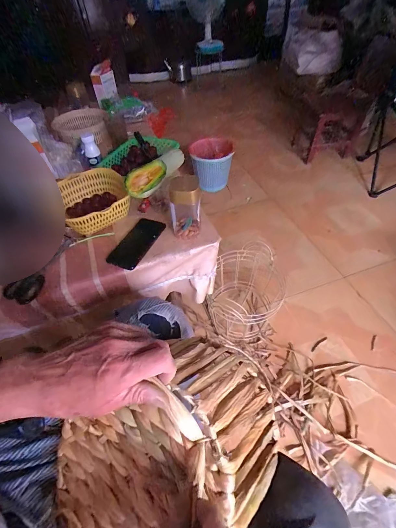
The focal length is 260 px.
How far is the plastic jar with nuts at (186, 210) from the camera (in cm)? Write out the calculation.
Opposite edges: (182, 175), (188, 237)
Actual size across the line of sight ≈ 14.4 cm
Apparent size = √((188 - 182)² + (237 - 175)²) = 62 px
Distance from the camera = focal length × actual size / apparent size = 260 × 14.4 / 62 = 60.4 cm
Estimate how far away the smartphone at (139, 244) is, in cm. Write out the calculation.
Opposite edges: (154, 220), (116, 266)
Actual size across the line of sight ≈ 14.7 cm
Apparent size = √((154 - 116)² + (266 - 220)²) = 60 px
Distance from the camera = focal length × actual size / apparent size = 260 × 14.7 / 60 = 63.7 cm
